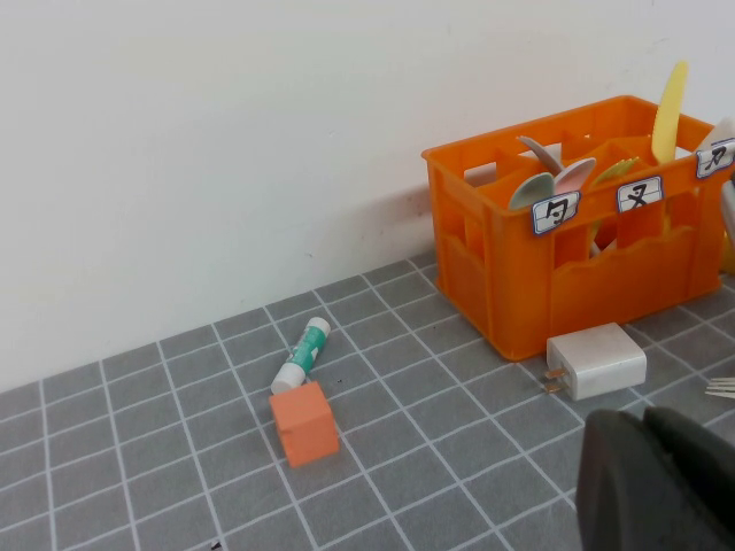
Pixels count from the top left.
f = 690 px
Input: the white adapter, width
(Unit: centimetres) Leave out the unit.
Output: 6.6
Input: Let me check the distance from the cutlery holder at (587, 230) to the orange cube at (304, 423). (Unit: centimetres) Leave out the unit.
Output: 24.7
Input: Estimate how far from the lens the white adapter is. (Unit: centimetres) Leave out the unit.
Output: 48.7
